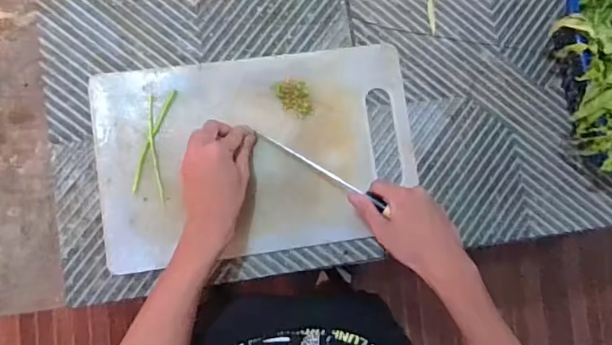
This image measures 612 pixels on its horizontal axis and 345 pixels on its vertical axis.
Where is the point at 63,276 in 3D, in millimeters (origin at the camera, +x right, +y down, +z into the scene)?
(-294, 126, 601)

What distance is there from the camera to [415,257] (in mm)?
537

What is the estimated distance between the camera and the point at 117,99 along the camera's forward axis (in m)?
0.616

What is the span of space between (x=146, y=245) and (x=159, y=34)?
269 millimetres

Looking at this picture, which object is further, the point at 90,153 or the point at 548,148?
the point at 548,148

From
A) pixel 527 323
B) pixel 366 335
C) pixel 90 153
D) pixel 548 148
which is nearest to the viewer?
pixel 366 335

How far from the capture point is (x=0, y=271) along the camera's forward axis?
0.606m

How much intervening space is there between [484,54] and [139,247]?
0.521 m

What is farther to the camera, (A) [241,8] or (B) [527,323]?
(B) [527,323]

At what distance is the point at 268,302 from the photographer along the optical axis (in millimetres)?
592

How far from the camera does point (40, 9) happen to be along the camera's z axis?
63.1 cm

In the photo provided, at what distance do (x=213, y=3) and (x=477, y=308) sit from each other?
19.24 inches

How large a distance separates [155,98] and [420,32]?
1.181 feet

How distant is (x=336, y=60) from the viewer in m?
0.648

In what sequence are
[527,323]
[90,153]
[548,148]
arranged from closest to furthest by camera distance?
[90,153], [548,148], [527,323]

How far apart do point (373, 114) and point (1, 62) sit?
1.574 ft

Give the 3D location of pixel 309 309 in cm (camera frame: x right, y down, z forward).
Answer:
(0.4, 16.2, 58.7)

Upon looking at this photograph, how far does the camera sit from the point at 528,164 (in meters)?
0.671

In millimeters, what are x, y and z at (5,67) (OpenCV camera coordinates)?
(-379, -132, 627)

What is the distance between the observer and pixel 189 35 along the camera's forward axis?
25.31 inches

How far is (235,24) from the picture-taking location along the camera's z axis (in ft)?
2.138

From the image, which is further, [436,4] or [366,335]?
[436,4]

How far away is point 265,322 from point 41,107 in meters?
0.385
